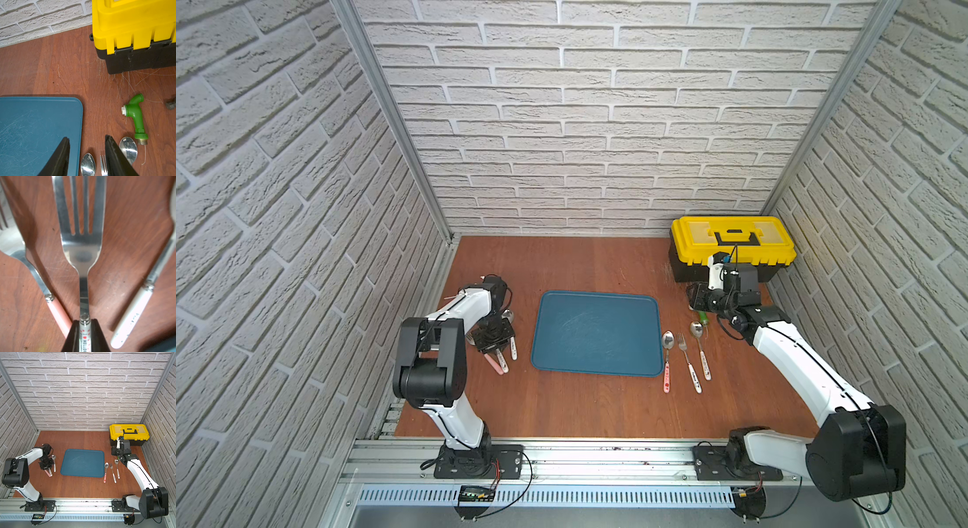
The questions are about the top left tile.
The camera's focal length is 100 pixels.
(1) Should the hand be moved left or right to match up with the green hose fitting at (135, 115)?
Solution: right
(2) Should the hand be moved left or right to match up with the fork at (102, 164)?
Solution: right
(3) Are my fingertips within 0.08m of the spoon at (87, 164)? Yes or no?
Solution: No
